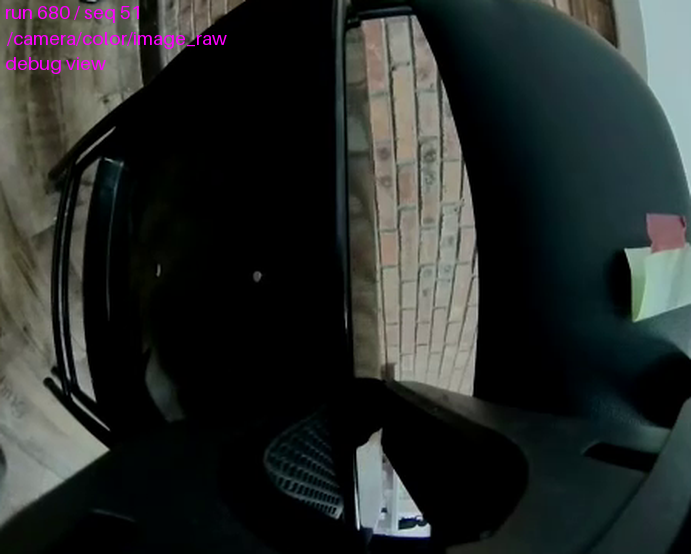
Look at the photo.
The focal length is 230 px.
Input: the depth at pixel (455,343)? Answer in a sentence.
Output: Its depth is about 0.827 meters.
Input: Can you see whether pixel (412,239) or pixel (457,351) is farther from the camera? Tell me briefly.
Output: Pixel (457,351), I'd say.
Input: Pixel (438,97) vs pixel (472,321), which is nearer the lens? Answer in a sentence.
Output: The nearer one is pixel (438,97).
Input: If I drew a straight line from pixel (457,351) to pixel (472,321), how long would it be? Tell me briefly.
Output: Straight line: 0.162 meters.
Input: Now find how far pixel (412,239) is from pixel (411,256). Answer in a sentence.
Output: That's roughly 0.054 meters.
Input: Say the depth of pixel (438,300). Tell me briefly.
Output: Around 0.733 meters.
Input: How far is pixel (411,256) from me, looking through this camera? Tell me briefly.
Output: Depth: 0.665 meters.
